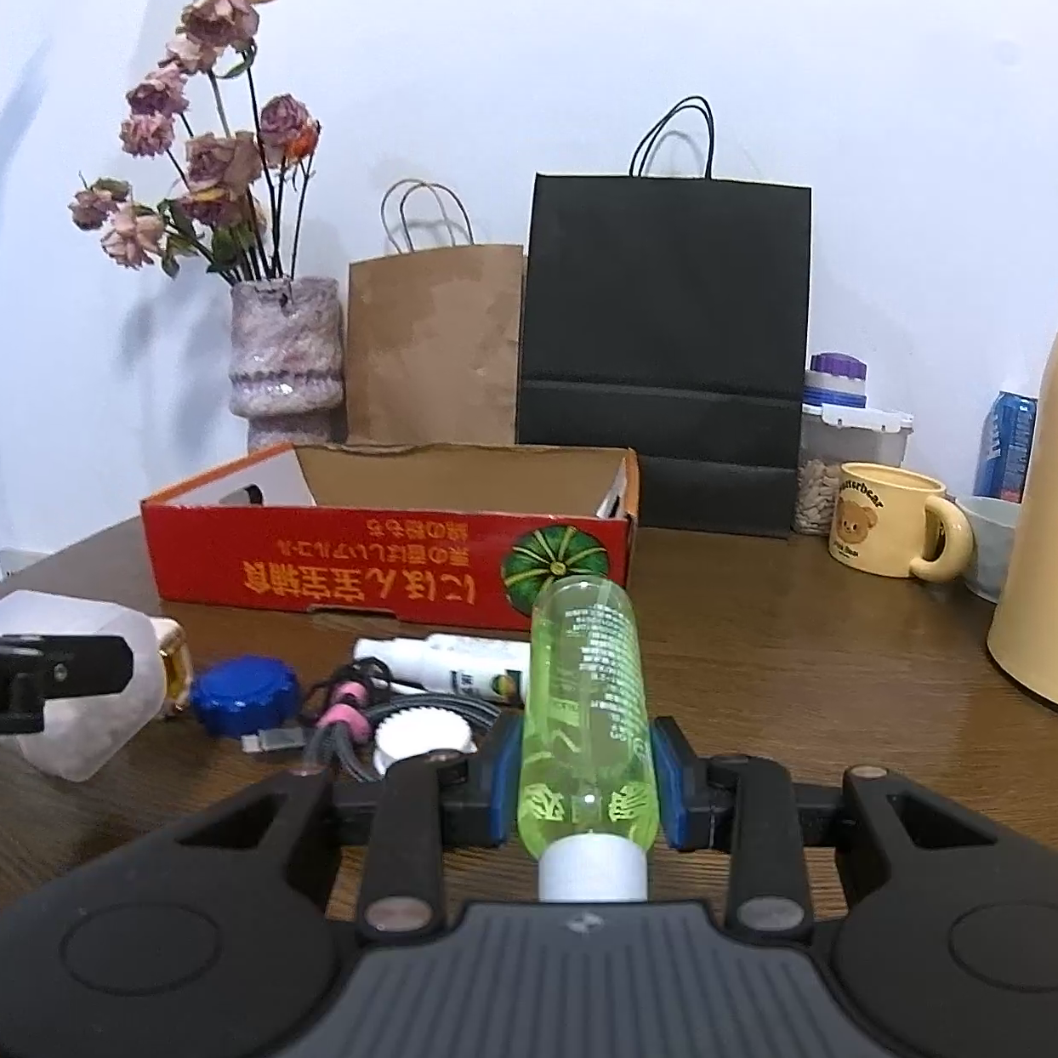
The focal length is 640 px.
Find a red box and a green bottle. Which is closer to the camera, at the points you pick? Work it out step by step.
Red box: at (432, 535), depth ≈ 34.2 cm
Green bottle: at (588, 784), depth ≈ 11.1 cm
Depths: 11.1 < 34.2
Closer to the camera: green bottle
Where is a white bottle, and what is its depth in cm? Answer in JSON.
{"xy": [489, 669], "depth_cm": 27.8}
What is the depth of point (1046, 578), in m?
0.290
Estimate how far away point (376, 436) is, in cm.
64.8
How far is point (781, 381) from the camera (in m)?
0.518
